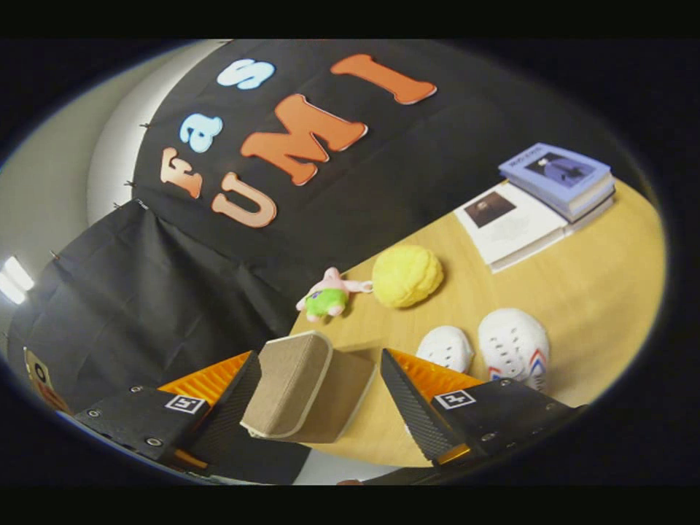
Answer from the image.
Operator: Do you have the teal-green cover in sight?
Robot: Nope
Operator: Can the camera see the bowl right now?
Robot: Nope
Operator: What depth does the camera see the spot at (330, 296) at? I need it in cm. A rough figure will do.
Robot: It's roughly 65 cm from the lens.
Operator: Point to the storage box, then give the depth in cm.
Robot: (298, 386), 30 cm
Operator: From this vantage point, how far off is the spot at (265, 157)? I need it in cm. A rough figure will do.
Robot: About 72 cm.
